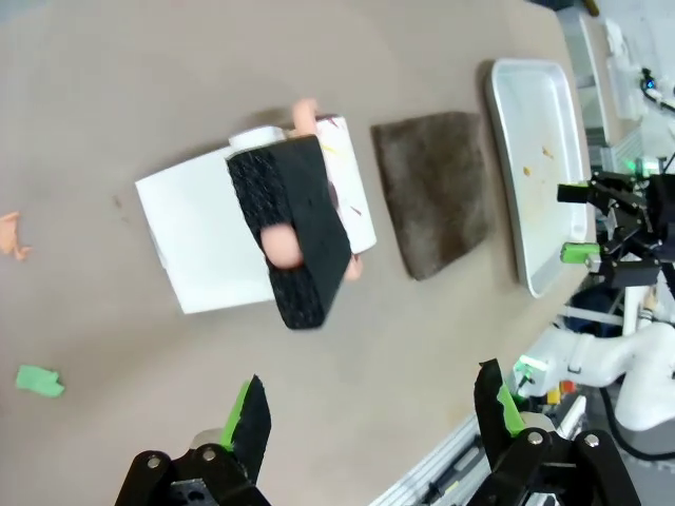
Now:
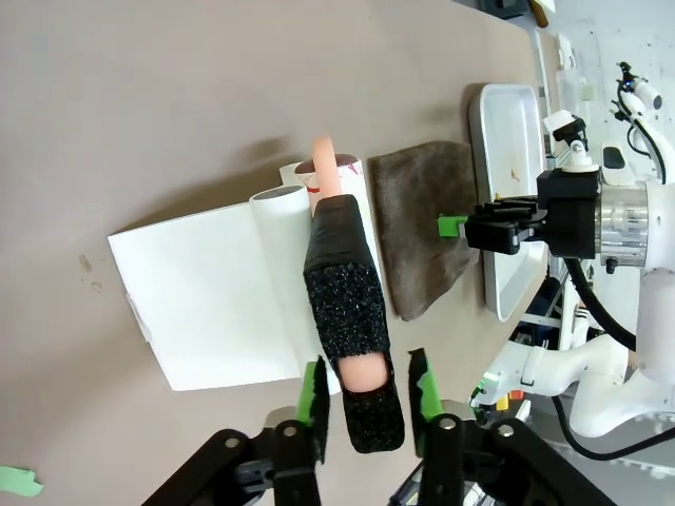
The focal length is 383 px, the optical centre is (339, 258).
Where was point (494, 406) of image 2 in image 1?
[544, 398]
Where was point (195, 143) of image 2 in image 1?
[207, 113]
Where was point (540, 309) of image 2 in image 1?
[602, 306]
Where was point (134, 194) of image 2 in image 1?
[157, 151]
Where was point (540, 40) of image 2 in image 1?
[586, 27]
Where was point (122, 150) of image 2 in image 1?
[148, 118]
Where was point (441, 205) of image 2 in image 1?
[453, 171]
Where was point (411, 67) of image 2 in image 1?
[416, 46]
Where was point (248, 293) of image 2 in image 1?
[235, 218]
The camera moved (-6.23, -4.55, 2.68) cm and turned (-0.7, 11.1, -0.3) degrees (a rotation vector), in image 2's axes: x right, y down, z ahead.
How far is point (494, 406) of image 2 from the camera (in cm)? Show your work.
In image 1: (544, 398)
Lens distortion: too large to triangulate
Estimated depth ≈ 98.9 cm
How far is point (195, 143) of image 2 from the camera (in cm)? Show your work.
In image 1: (207, 113)
Lens distortion: too large to triangulate
Estimated depth ≈ 21.2 cm
